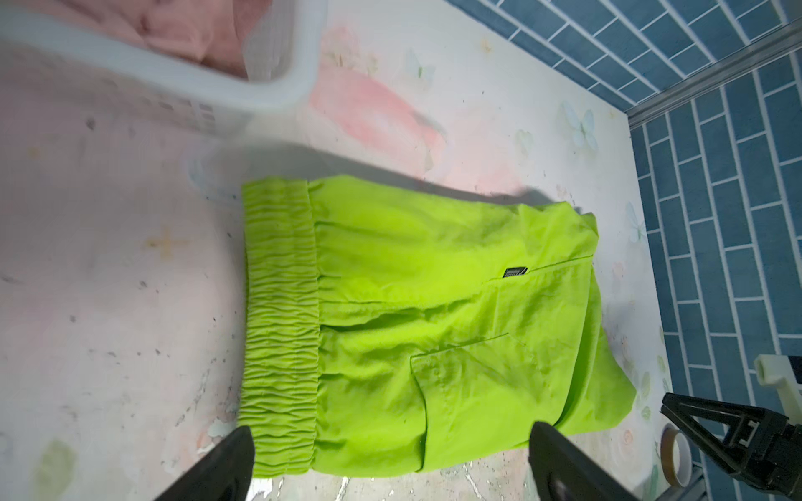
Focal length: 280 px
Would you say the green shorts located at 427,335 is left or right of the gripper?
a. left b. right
b
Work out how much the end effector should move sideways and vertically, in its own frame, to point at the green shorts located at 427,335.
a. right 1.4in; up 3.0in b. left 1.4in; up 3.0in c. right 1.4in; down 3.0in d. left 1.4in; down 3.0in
c
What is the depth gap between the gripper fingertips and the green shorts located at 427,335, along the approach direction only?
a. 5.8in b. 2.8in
a
